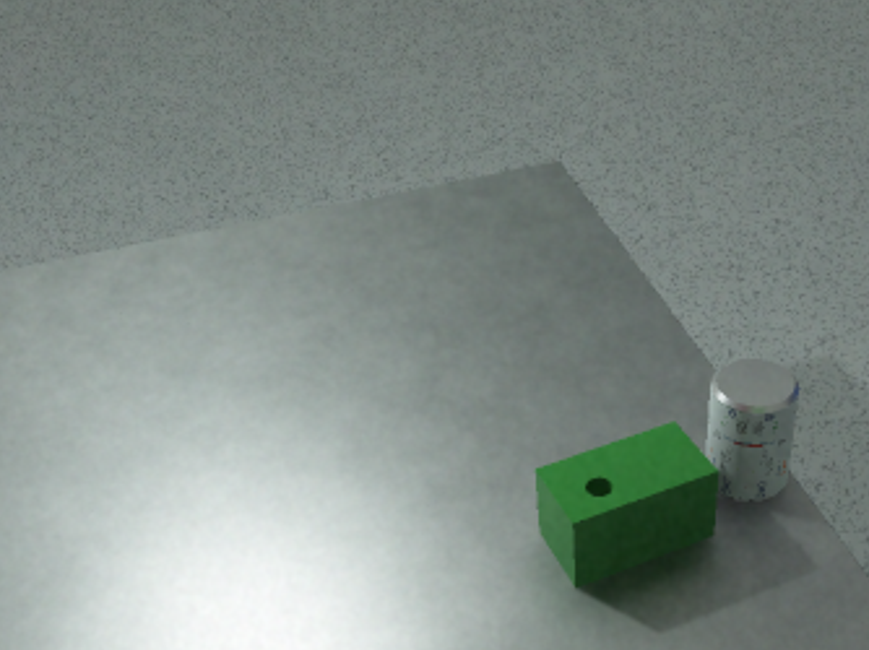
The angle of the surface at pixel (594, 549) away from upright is 0°.
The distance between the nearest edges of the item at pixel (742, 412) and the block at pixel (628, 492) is 28 millimeters.
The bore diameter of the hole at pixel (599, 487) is 23 millimeters.
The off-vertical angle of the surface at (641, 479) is 90°.
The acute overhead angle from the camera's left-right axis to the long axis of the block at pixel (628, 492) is 20°.
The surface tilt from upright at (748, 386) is 90°.
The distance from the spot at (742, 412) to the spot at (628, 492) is 119 millimeters.
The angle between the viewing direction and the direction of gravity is 56°.
